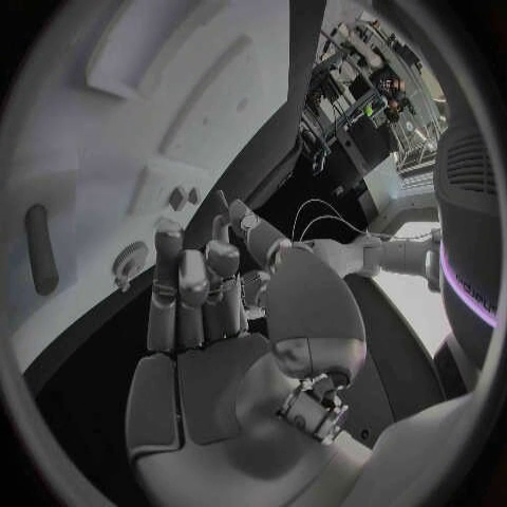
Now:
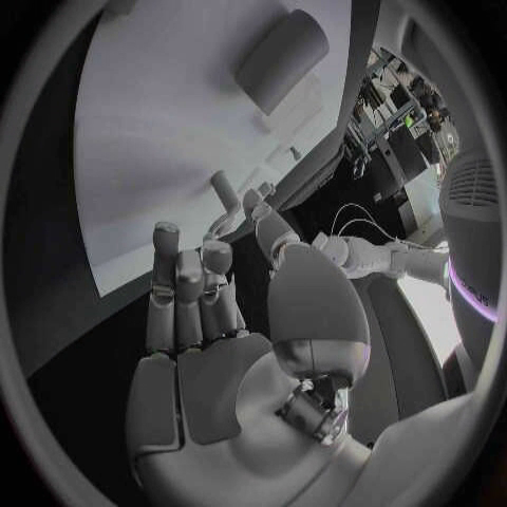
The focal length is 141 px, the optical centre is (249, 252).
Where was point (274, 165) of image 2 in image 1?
[185, 162]
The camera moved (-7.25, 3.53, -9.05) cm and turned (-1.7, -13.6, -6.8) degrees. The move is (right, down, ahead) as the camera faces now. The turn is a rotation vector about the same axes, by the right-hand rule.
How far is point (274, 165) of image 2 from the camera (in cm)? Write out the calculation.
Same point in image 1: (185, 162)
Lens distortion: too large to triangulate
Depth ~ 23.9 cm
